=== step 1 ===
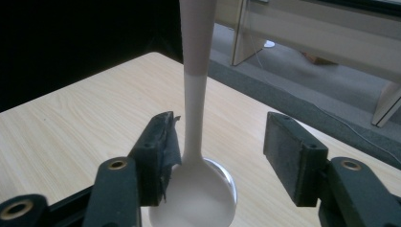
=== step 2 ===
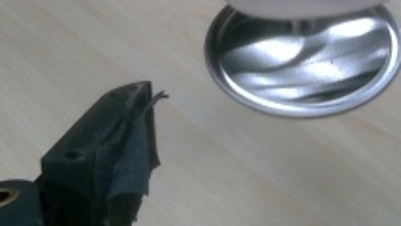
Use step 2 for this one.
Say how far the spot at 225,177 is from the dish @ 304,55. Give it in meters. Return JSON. {"result_m": 0.11}
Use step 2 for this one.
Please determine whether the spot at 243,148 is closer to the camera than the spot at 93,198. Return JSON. {"result": false}
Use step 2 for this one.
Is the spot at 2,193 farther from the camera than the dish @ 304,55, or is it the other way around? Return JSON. {"result": "dish @ 304,55"}
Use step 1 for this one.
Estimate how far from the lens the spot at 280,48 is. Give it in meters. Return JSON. {"result_m": 2.42}
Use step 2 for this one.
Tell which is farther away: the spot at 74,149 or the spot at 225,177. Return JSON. {"result": "spot at 225,177"}
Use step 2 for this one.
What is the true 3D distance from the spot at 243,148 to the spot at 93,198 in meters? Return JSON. {"result_m": 0.19}
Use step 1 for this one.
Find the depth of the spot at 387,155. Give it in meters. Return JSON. {"result_m": 1.35}
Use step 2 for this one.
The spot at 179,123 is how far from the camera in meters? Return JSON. {"result_m": 0.28}
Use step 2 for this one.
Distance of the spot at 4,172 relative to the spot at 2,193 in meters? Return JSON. {"result_m": 0.24}
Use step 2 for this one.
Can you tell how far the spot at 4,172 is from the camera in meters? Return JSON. {"result_m": 0.28}
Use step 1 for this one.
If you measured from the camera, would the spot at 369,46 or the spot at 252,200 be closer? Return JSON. {"result": "spot at 252,200"}
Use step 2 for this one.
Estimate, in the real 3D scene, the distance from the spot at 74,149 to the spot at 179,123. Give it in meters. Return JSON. {"result_m": 0.21}
